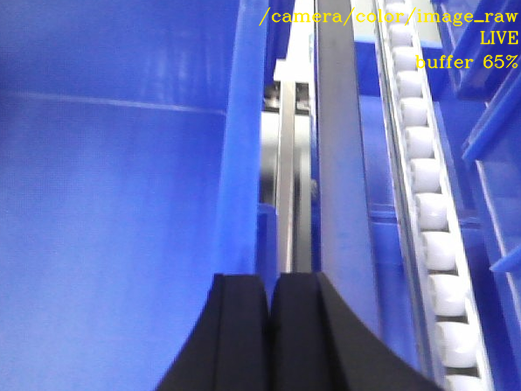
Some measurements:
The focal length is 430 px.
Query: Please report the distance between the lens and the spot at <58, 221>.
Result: 31.9 cm
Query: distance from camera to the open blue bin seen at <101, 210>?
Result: 32.4 cm
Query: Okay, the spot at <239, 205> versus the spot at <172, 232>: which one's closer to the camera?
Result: The spot at <239, 205>
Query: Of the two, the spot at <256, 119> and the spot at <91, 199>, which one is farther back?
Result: The spot at <91, 199>
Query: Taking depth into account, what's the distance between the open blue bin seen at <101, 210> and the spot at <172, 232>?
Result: 5.7 cm
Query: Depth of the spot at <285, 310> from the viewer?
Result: 10.0 cm
